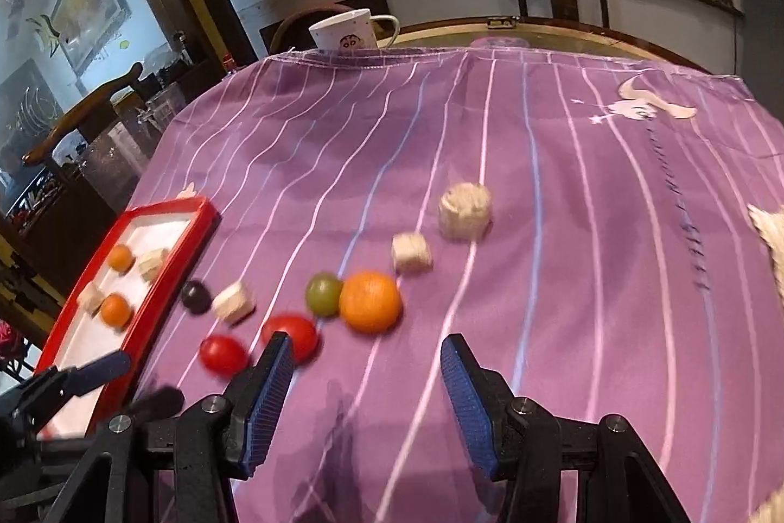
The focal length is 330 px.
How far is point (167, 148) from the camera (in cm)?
45.9
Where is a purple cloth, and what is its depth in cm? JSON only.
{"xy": [619, 283], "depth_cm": 15.1}
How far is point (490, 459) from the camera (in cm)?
6.4
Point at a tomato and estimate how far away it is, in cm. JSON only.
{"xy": [299, 327], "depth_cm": 18.1}
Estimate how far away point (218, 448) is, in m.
0.06
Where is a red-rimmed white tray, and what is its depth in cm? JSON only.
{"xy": [85, 334], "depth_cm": 28.1}
